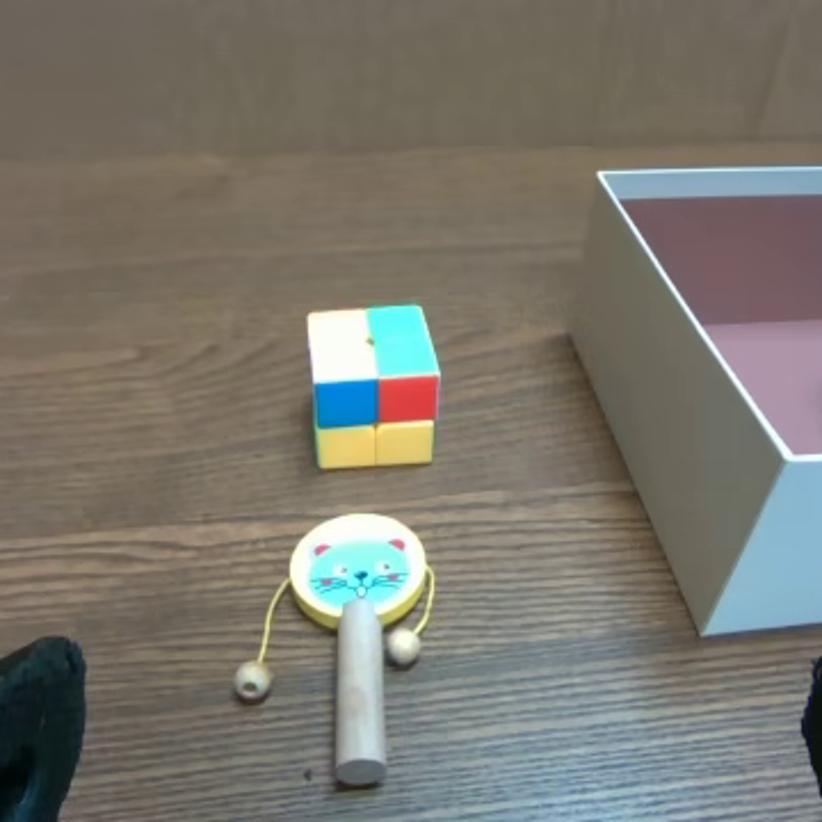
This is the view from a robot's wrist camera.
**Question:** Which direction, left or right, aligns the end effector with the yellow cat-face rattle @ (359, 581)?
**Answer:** In the photo, the yellow cat-face rattle @ (359, 581) is found to the left of the gripper.

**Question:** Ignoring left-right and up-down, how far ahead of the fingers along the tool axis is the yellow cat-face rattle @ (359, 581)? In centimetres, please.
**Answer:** Depth-wise, along the approach, the yellow cat-face rattle @ (359, 581) lies in front of the fingers by 14.2 cm.

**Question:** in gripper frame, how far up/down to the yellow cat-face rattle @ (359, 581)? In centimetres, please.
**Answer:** The gripper's vertical error to the yellow cat-face rattle @ (359, 581), expressed in its own frame, is 9.9 cm down.

